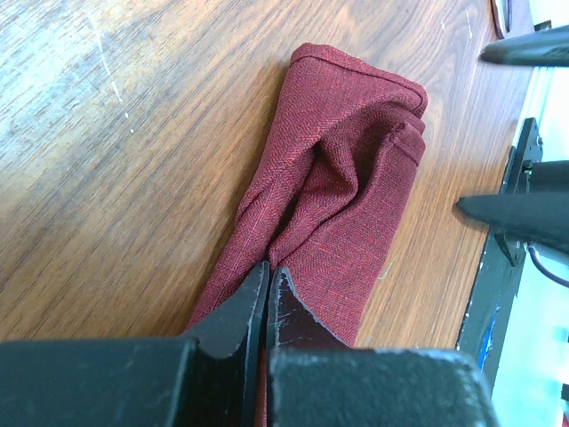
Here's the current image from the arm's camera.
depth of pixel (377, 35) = 8.6 in
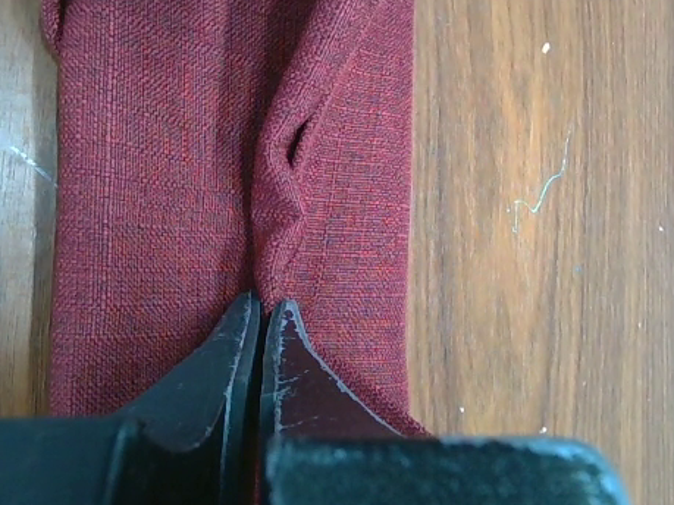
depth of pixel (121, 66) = 4.8 in
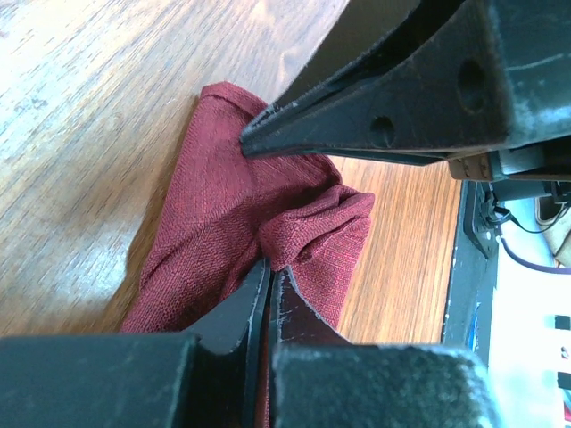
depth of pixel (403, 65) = 2.8 in
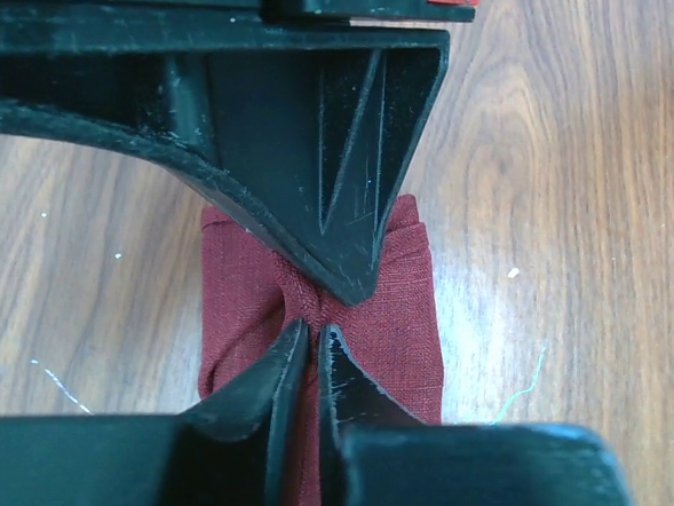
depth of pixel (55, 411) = 6.8 in
